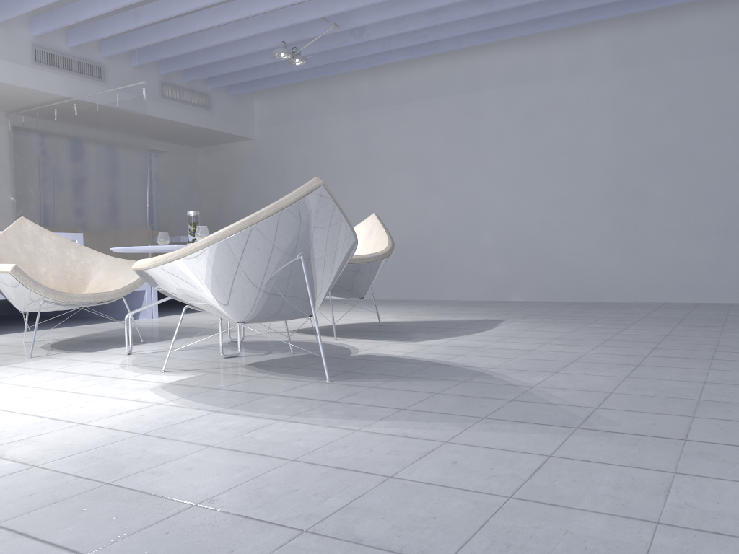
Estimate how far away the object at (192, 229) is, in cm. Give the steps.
Opposite edges: (193, 211), (193, 242)
Actual span ≈ 16.3 cm
Apparent span = 242 - 211 = 31 px
Focal length ≈ 640 px
Depth = focal length × actual span / apparent span = 640 × 16.3 / 31 = 336.5 cm
